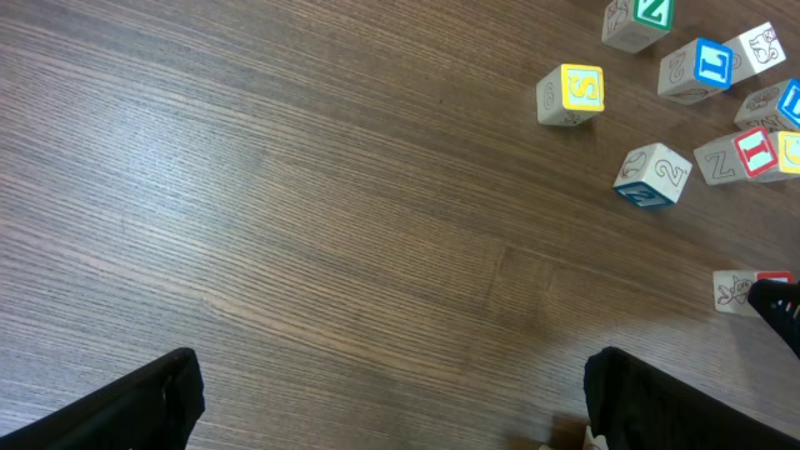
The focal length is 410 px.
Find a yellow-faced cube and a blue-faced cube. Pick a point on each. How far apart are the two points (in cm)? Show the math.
Yellow-faced cube: at (570, 94), depth ≈ 25.2 cm
Blue-faced cube: at (695, 76), depth ≈ 27.2 cm
Difference across the image ≈ 9.6 cm
Depth difference = 27.2 - 25.2 = 2.0 cm
Total distance = √(difference across the image² + depth difference²) = √(9.6² + 2.0²) = 9.8 cm
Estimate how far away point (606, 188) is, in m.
0.287
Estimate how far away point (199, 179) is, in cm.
23.6
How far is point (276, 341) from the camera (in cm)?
23.7
